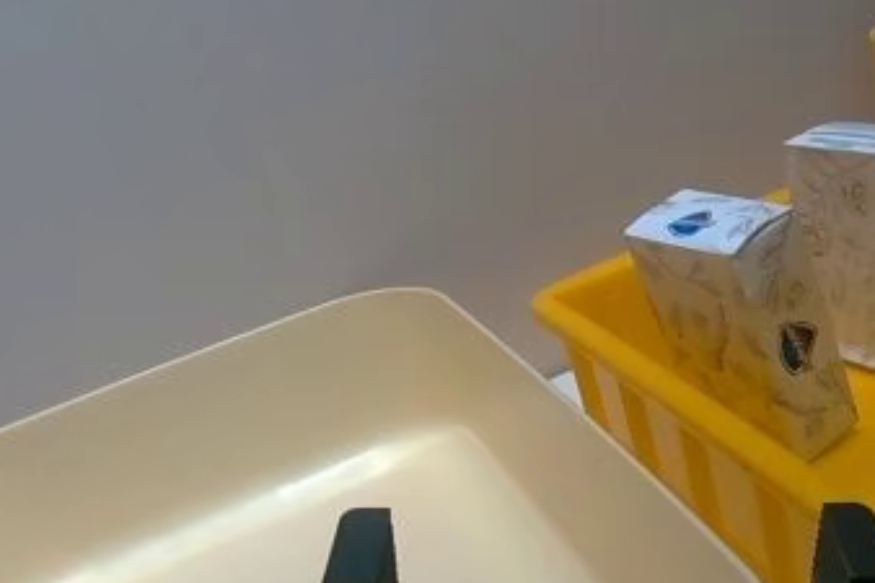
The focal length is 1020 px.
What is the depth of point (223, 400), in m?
0.461
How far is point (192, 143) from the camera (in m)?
0.433
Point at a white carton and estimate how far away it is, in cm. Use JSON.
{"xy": [739, 304], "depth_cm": 35.4}
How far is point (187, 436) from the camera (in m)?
0.459
